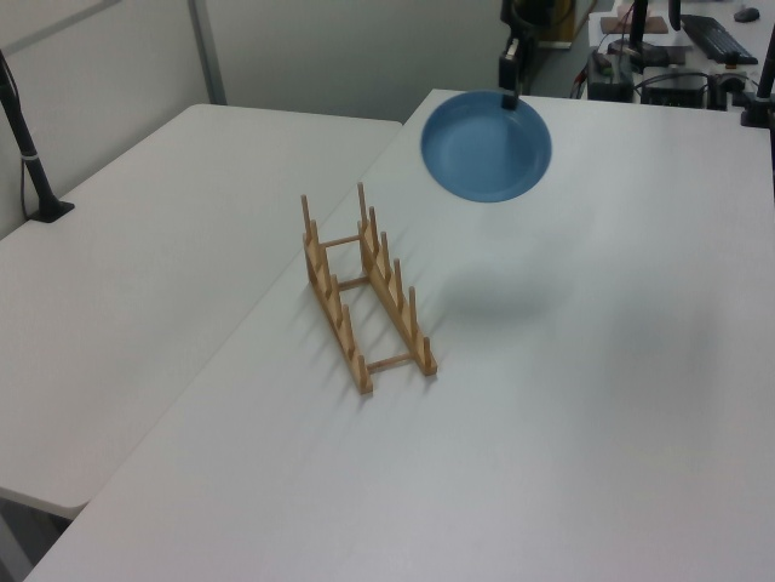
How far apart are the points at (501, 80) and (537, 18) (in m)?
0.100
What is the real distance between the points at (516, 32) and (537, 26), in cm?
3.0
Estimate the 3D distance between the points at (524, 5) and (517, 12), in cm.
1.4
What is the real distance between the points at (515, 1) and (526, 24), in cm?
3.5
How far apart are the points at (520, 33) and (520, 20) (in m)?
0.018
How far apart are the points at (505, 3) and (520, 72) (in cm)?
10.1
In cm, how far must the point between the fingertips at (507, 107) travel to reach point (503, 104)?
1.8
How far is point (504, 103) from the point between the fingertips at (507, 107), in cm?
2.0
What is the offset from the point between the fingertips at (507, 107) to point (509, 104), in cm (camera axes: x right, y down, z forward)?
-0.1, 0.1, -2.0
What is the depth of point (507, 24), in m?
1.062
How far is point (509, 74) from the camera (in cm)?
108.2
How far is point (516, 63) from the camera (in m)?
1.059
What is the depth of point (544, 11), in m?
1.043
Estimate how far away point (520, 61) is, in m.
1.090
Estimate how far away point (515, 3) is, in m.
1.040
